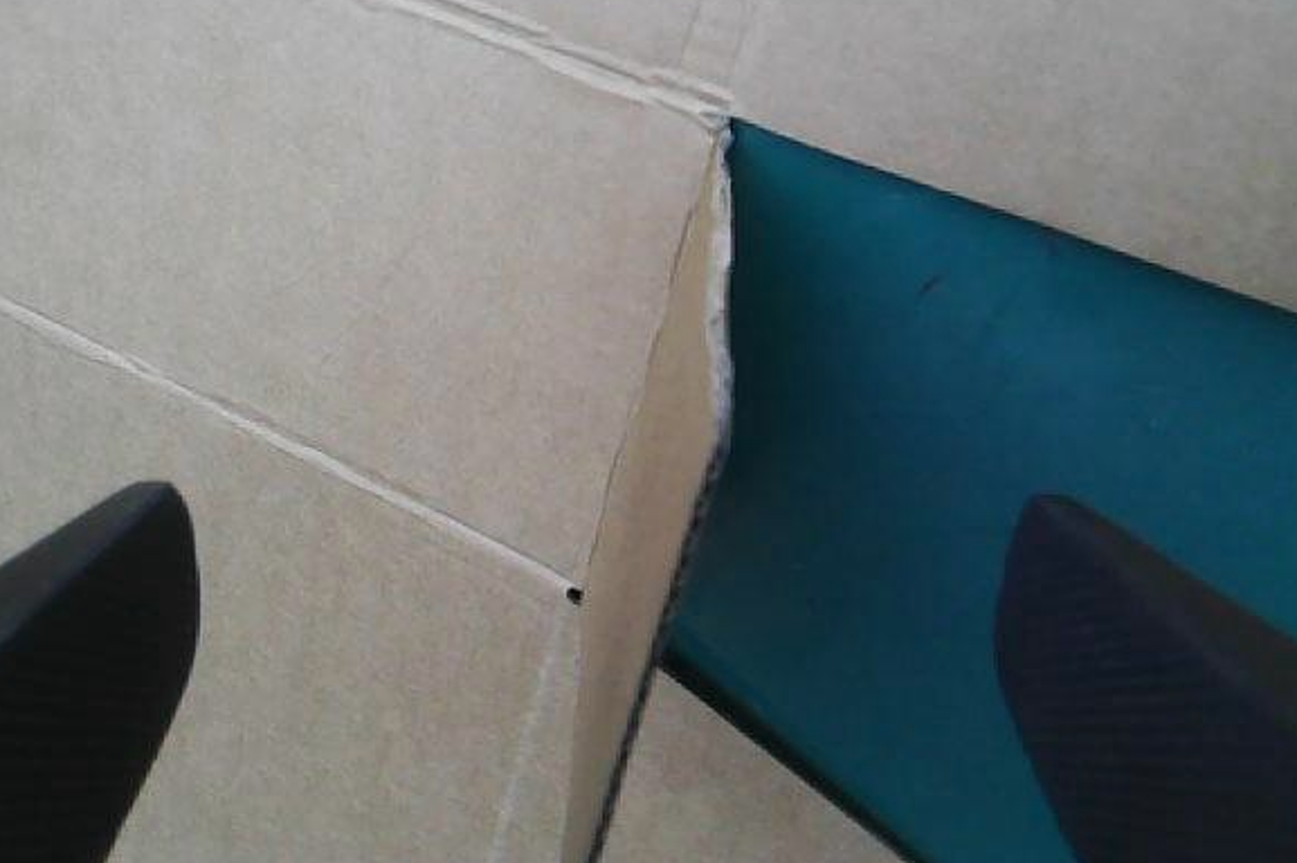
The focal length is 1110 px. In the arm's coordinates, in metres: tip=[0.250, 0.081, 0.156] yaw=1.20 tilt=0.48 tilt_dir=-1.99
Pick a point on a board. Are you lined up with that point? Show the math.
Board: pixel (320, 126)
Where the gripper would land: (805, 338)
Offset right in the image ≈ -0.098 m
Offset up in the image ≈ 0.025 m
Image right, in the arm's axes = (cos(yaw), sin(yaw)) = (cos(1.20), sin(1.20)) = (0.362, 0.932)
Image up, in the arm's axes = (-sin(yaw), cos(yaw)) = (-0.932, 0.362)
Move = offset right × image right + offset up × image up = -0.098 × (0.362, 0.932) + 0.025 × (-0.932, 0.362) = (-0.059, -0.082) m
Target = tip + move = (0.250, 0.081) + (-0.059, -0.082) = (0.191, -0.001) m
Distance to move = √((-0.059)² + (-0.082)²) = 0.101 m
Lined up (within 0.02 m)? 0.101 ≥ 0.02, so no
